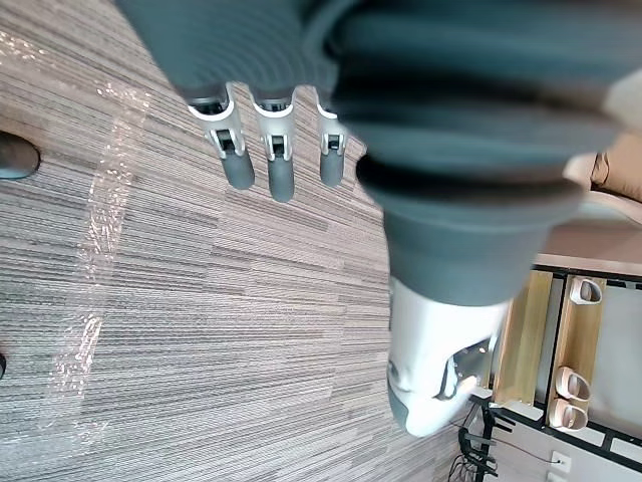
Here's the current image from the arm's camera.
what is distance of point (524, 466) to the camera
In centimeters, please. 165.5 centimeters
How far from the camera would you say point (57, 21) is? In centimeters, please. 42.6 centimeters
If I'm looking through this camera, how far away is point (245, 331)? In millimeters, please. 695 millimeters
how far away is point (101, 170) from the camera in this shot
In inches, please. 19.0 inches
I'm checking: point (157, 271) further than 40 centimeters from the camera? Yep
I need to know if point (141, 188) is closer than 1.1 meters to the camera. Yep
